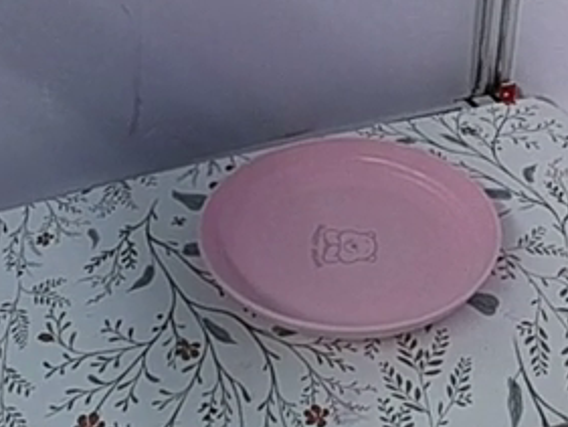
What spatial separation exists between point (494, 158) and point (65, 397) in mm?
376

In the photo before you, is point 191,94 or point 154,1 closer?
point 154,1

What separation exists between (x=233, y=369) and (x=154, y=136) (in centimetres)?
28.7

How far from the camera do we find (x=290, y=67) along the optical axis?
616 mm

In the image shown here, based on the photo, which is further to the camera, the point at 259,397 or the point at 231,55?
the point at 231,55

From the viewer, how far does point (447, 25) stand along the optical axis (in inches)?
25.38

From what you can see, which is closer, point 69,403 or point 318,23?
point 69,403

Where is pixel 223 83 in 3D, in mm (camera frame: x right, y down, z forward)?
(-53, -115, 602)

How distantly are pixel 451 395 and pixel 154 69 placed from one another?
36.8 cm

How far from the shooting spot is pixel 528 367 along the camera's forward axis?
1.235 feet

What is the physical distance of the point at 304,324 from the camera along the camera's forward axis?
387mm

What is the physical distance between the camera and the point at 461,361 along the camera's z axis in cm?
38.4

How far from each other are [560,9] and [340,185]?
0.893 feet

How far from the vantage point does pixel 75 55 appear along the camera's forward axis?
0.543m

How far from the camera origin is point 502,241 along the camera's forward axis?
46.7 centimetres

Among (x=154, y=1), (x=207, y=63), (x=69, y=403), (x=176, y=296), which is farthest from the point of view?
(x=207, y=63)

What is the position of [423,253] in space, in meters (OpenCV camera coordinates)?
(0.092, 0.026, 0.448)

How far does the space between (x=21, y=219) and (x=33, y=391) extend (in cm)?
17.7

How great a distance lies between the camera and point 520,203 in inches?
19.71

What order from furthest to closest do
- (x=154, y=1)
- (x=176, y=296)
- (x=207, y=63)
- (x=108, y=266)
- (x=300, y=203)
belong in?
(x=207, y=63)
(x=154, y=1)
(x=300, y=203)
(x=108, y=266)
(x=176, y=296)

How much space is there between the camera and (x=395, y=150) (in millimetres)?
519

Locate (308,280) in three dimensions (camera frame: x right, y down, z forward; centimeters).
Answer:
(1.5, 4.2, 43.7)

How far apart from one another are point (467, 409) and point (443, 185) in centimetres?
18.2
